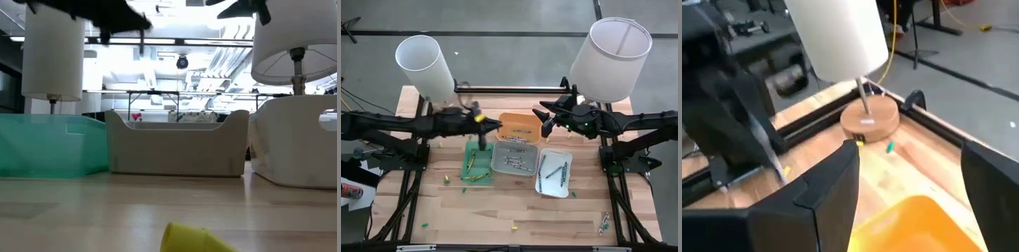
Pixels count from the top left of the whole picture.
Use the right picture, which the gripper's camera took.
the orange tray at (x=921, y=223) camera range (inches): 16.0
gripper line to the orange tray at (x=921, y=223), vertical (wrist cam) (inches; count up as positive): -9.9
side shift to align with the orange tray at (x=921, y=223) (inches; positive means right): +1.5
